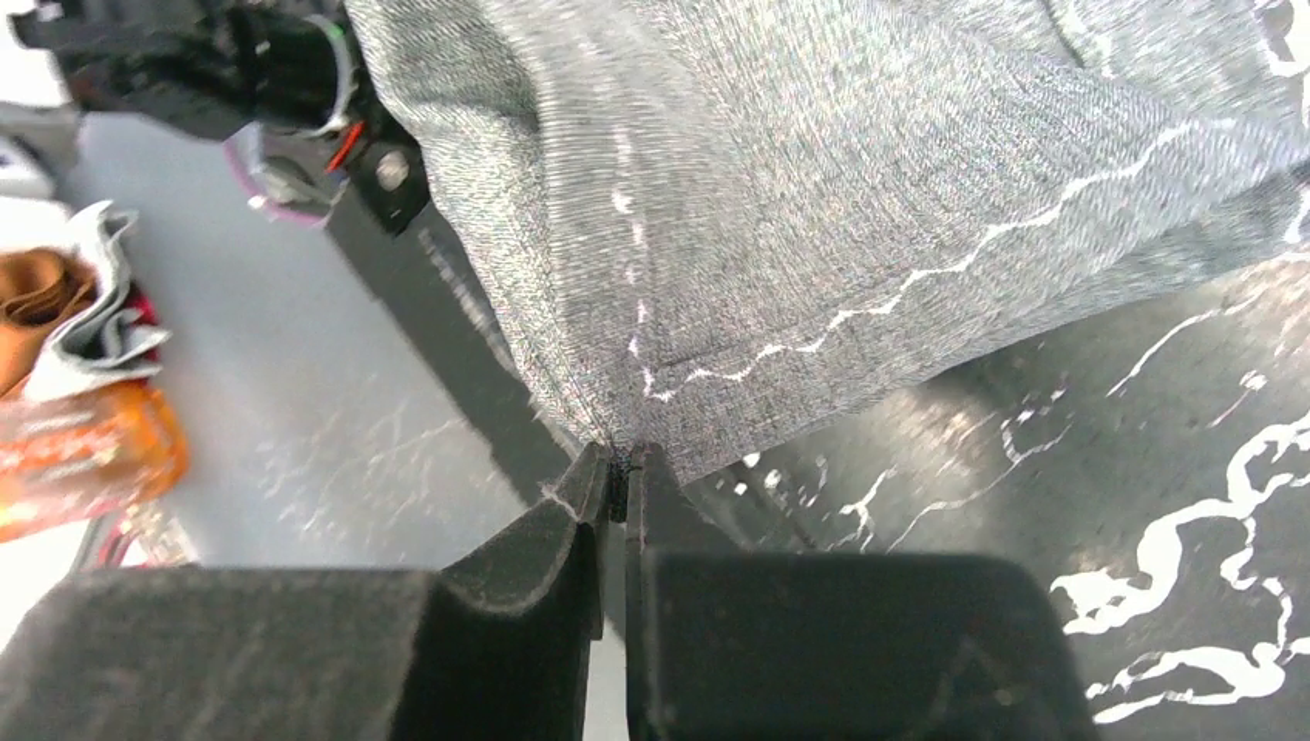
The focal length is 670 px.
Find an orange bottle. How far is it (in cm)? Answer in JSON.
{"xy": [93, 446], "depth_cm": 51.6}
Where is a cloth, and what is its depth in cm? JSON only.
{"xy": [783, 196], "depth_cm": 17.7}
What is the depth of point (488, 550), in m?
0.086
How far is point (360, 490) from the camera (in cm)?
45.7
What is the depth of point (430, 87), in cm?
16.3
